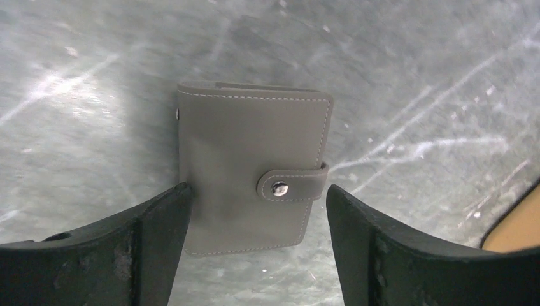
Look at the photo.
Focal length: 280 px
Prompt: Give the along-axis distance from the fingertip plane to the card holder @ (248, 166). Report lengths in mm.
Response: 11 millimeters

